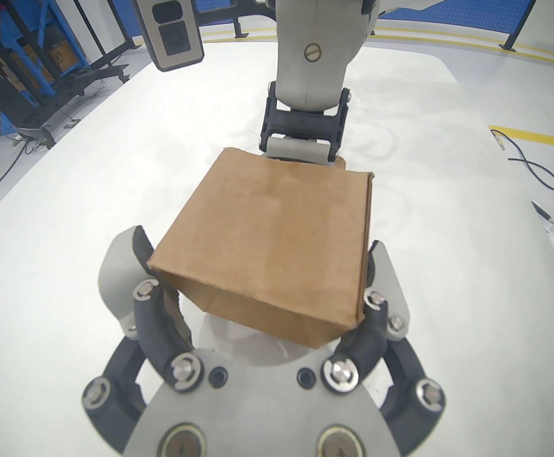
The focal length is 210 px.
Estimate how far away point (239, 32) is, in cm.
226.5
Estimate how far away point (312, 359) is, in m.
0.061
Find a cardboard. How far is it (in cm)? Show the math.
Position in the image: (266, 246)
Edges: (169, 229), (366, 265)
Apparent size = √((366 − 169)² + (265 − 229)²) = 200 px
True size ≈ 8.4 cm
Distance = focal length × true size / apparent size = 210 × 8.4 / 200 = 8.8 cm
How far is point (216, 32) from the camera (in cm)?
238.9
